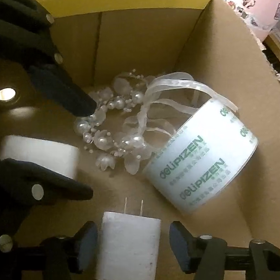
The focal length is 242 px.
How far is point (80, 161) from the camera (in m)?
0.199
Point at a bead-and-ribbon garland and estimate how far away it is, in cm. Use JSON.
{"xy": [119, 137], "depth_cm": 20.1}
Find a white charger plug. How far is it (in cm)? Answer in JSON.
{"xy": [128, 248], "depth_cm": 13.3}
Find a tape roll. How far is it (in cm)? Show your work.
Location: (201, 161)
Opposite edges: (176, 132), (229, 183)
Size in the image = √((229 - 176)² + (183 - 132)²) = 74 px
True size ≈ 4.4 cm
Distance = focal length · true size / size in the image = 242 · 4.4 / 74 = 14.4 cm
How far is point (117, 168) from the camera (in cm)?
20.3
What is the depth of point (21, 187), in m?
0.090
